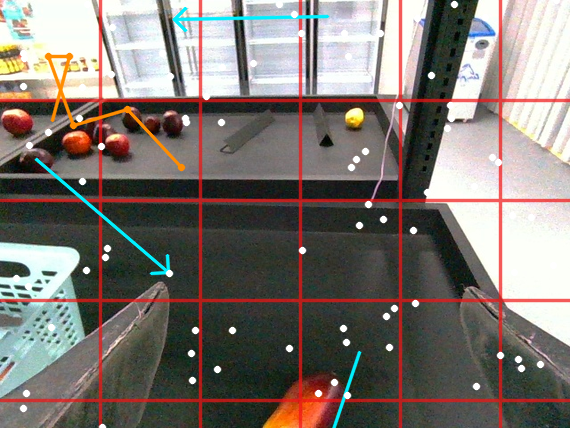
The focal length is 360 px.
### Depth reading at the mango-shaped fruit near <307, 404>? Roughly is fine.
By my estimate, the mango-shaped fruit near <307, 404> is 17 in from the camera.

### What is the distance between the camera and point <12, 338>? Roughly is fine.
The distance from the camera to point <12, 338> is 16 in.

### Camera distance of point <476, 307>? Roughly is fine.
Point <476, 307> sits 4 in from the camera.

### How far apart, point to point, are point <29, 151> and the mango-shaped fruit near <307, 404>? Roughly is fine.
Between point <29, 151> and the mango-shaped fruit near <307, 404>, the distance is 42 in.

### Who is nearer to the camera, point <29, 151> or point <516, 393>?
Between point <29, 151> and point <516, 393>, the one more in the foreground is point <516, 393>.

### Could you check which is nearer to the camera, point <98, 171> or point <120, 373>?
Measured from the camera, the closer of point <98, 171> and point <120, 373> is point <120, 373>.

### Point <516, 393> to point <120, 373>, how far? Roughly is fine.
Taking depth into account, point <516, 393> and point <120, 373> are 3 in apart.

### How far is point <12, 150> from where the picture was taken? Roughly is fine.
The camera sees point <12, 150> at a depth of 42 in.

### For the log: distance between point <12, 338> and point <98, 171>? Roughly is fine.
The vector from point <12, 338> to point <98, 171> has a length of 30 in.

